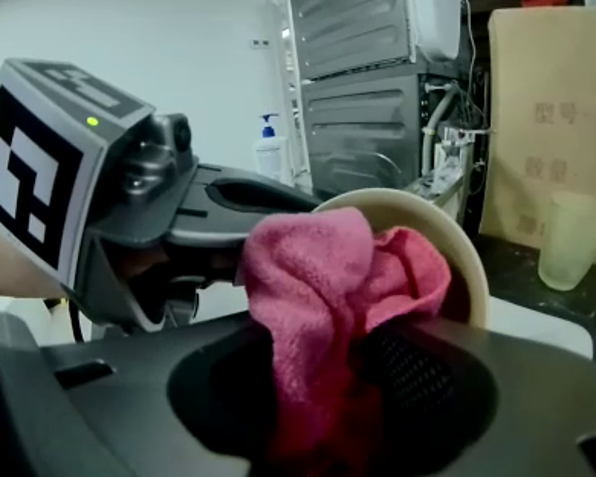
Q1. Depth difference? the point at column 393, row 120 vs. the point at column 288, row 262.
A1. 45.9 cm

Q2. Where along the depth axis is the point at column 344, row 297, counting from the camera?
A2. 8.9 cm

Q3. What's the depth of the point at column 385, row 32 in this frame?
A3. 42.3 cm

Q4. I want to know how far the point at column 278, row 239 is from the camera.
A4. 9.4 cm

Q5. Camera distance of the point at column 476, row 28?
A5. 92.5 cm

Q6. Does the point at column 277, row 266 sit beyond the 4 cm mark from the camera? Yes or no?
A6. yes

